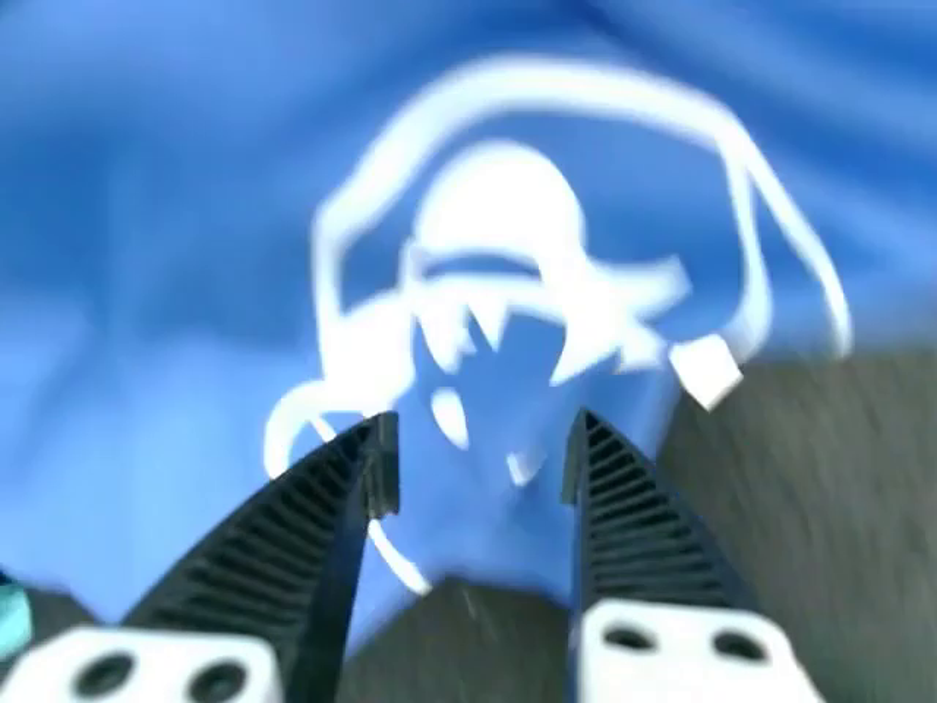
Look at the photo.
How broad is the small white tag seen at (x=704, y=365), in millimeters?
15 mm
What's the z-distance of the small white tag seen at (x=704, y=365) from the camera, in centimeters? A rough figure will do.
17 cm
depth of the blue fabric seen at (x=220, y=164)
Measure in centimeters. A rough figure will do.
17 cm
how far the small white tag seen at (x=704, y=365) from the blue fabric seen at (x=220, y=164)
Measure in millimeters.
133 mm
